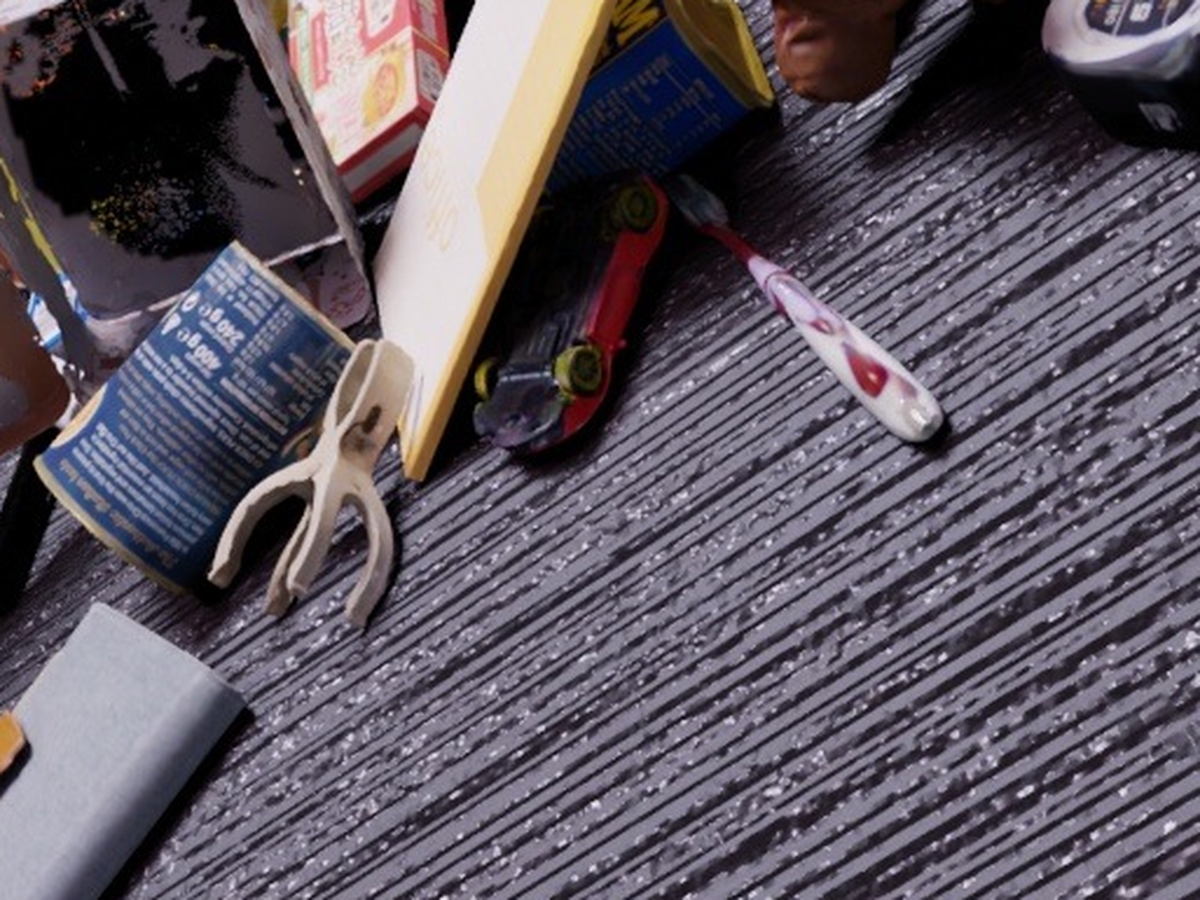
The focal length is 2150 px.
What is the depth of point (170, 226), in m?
0.98
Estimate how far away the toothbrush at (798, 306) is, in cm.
66.5
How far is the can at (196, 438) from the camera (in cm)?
78.7
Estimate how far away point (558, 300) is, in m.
0.71
